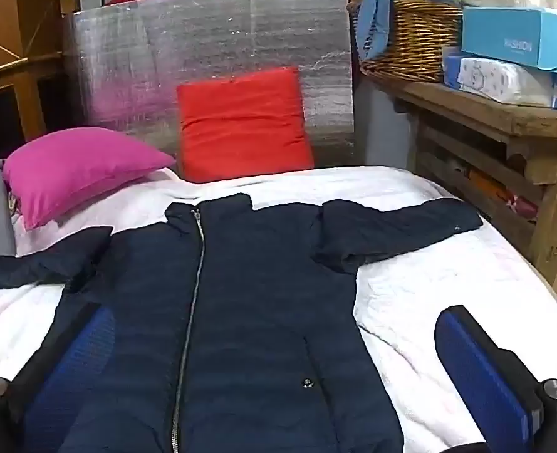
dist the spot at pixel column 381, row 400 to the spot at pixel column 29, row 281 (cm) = 63.3
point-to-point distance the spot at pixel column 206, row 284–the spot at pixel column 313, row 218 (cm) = 23.8
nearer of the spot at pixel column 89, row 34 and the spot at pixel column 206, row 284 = spot at pixel column 206, row 284
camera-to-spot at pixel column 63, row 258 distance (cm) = 58.8
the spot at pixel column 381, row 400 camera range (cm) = 38.7
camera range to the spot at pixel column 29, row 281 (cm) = 61.8
